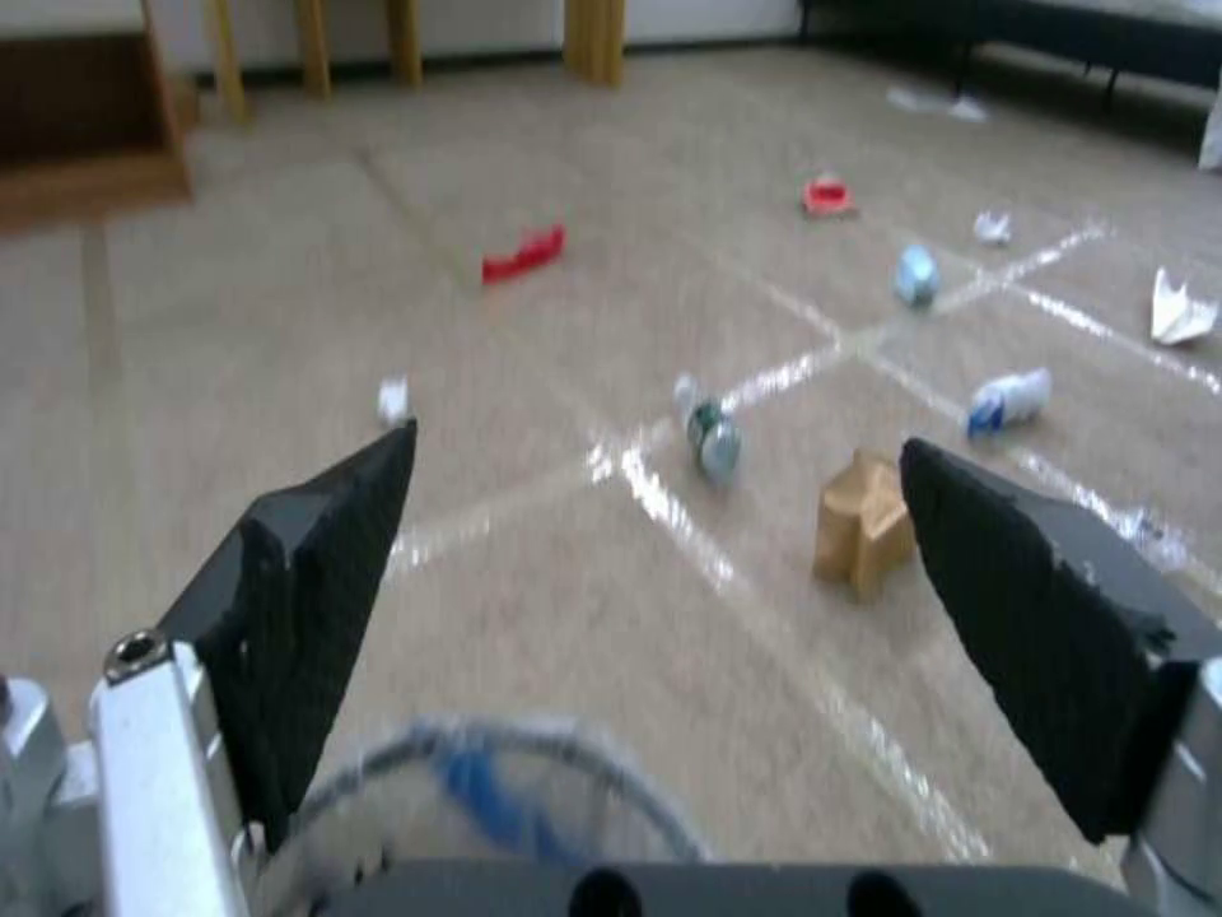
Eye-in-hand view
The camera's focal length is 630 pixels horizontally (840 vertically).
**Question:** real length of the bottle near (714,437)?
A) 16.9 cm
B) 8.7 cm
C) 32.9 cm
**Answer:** A) 16.9 cm

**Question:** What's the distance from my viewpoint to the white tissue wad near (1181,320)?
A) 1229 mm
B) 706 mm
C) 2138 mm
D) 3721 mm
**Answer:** A) 1229 mm

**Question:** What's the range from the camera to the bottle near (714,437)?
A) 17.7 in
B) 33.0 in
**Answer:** B) 33.0 in

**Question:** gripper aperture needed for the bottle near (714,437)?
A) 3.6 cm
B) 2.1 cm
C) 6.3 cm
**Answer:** C) 6.3 cm

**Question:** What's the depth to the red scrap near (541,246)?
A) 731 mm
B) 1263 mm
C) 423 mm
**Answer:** B) 1263 mm

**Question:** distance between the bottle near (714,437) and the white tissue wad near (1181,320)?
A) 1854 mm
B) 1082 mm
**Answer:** B) 1082 mm

